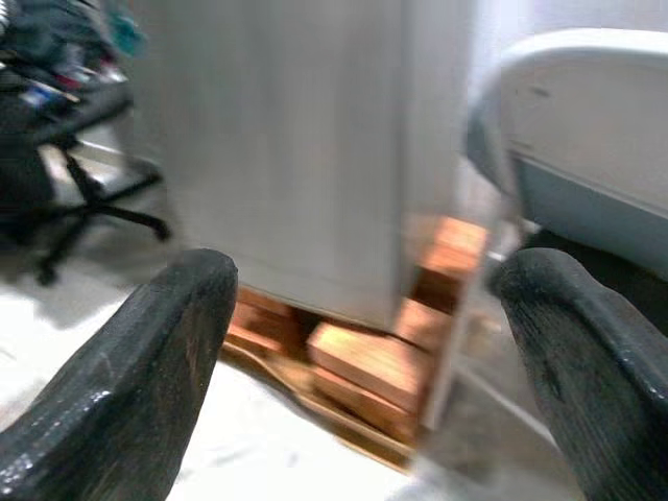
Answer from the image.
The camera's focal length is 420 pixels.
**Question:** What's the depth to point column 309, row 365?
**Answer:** That's 951 millimetres.

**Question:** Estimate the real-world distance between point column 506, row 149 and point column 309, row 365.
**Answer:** I get 663 millimetres.

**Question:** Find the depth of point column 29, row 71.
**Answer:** 1057 millimetres or so.

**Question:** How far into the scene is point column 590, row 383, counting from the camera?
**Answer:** Around 70 millimetres.

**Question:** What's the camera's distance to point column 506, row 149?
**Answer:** 462 millimetres from the camera.

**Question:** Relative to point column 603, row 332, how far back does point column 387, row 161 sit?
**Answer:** By about 470 millimetres.

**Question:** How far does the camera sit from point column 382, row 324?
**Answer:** It's about 753 millimetres away.

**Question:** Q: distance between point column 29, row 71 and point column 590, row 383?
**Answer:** Estimated: 1354 millimetres.

